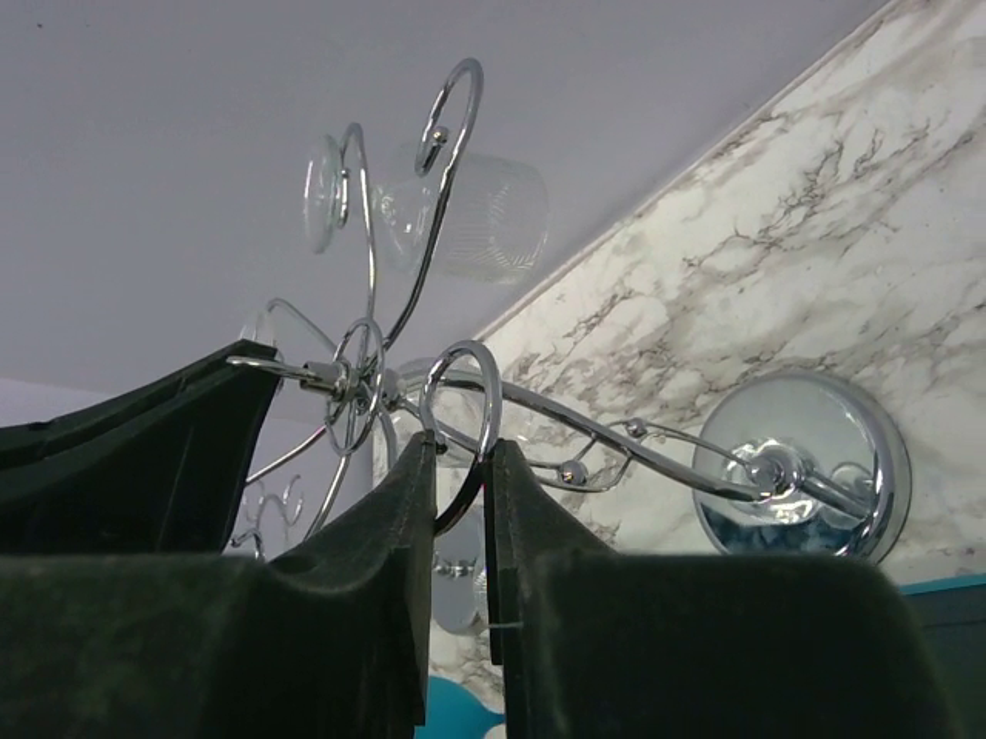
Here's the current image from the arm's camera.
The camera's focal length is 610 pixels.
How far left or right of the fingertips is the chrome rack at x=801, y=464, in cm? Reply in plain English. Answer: To line the gripper up with the chrome rack at x=801, y=464, it needs to move 21.3cm to the right.
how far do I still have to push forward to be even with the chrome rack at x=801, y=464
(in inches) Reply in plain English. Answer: The fingertips would come level with the chrome rack at x=801, y=464 after a forward move of 5.3in.
